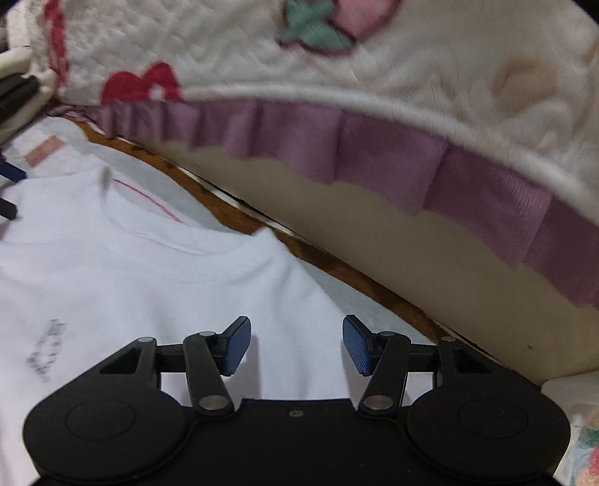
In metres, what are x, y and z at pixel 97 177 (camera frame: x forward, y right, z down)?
(0.246, -0.223, -0.089)

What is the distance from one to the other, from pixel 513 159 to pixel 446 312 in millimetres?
141

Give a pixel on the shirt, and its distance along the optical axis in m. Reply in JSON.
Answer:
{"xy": [131, 292], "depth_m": 0.176}

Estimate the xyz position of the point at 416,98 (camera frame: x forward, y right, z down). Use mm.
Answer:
(112, 60, -79)

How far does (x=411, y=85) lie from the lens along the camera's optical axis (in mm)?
110

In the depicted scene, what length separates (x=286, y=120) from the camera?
6.11 inches

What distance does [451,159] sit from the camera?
0.389 ft

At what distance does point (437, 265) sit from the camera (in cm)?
17.4

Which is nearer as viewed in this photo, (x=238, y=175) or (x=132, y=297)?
(x=132, y=297)

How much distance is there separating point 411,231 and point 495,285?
7.5 cm

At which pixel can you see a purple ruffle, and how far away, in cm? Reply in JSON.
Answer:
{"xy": [374, 150], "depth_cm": 13.9}

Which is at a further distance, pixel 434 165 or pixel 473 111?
pixel 434 165

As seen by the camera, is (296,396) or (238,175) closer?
(296,396)

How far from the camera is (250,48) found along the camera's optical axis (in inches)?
5.30

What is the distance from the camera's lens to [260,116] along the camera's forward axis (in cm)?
16.3

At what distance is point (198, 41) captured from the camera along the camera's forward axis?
14.3cm

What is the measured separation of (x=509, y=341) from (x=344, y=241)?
177mm

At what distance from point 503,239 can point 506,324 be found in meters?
0.10

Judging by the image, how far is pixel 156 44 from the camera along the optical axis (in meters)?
0.15
